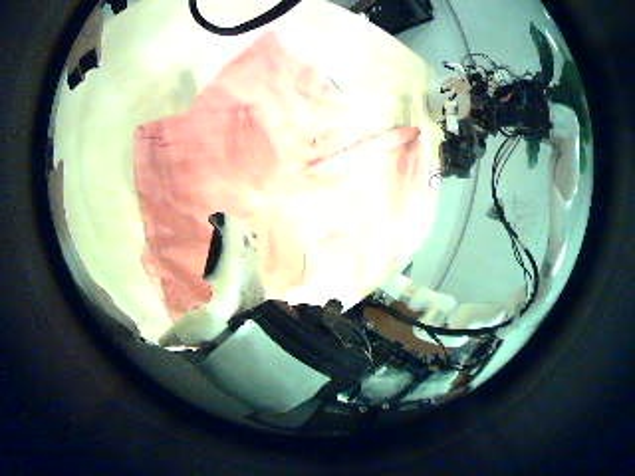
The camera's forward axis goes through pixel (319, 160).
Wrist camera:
**I want to know how far pixel column 383, row 276 is from the camera. Reply in plain English.**
The range from the camera to pixel column 383, row 276 is 403 mm.

**Is the camera more than 80 mm away from pixel column 330, row 157? (Y/N)**
Y

**Is pixel column 409, row 78 more in the foreground than pixel column 294, row 62? (Y/N)**
N

**Which has more distance from the camera: pixel column 425, row 153 or pixel column 352, row 96? Reply in plain English.**
Of the two, pixel column 352, row 96 and pixel column 425, row 153, the farther is pixel column 425, row 153.

**Depth to pixel column 370, row 68, please. Reply in plain English.**
The distance from the camera to pixel column 370, row 68 is 256 mm.

